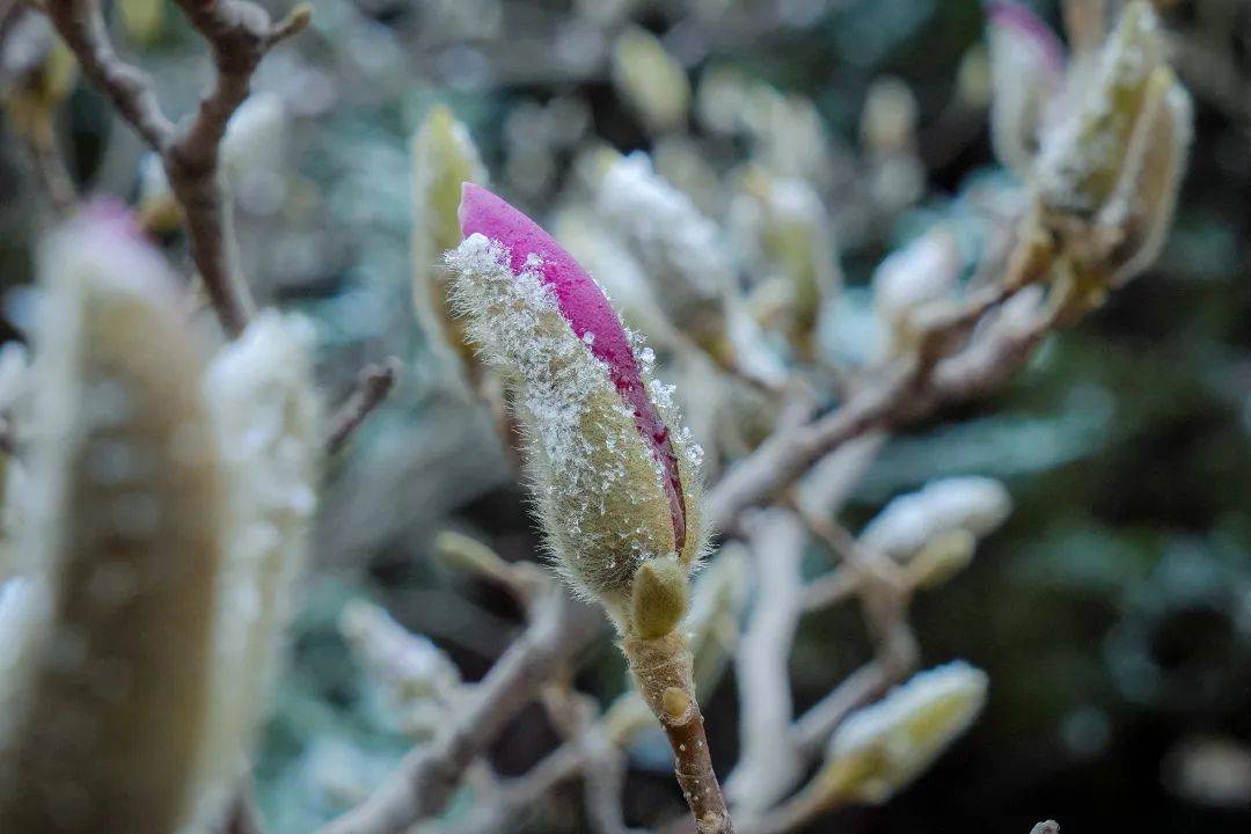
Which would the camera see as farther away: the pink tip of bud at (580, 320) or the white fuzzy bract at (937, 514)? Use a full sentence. Out of the pink tip of bud at (580, 320) and the white fuzzy bract at (937, 514), the one further from the camera is the white fuzzy bract.
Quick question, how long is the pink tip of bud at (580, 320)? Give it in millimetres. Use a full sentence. The longest measurement of the pink tip of bud at (580, 320) is around 34 millimetres.
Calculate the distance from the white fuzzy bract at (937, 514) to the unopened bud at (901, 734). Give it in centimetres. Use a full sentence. Measured in 3D, the distance from the white fuzzy bract at (937, 514) to the unopened bud at (901, 734) is 4 centimetres.
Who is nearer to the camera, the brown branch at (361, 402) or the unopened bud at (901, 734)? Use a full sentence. Of the brown branch at (361, 402) and the unopened bud at (901, 734), the lower depth value goes to the brown branch.
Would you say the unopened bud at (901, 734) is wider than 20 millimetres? no
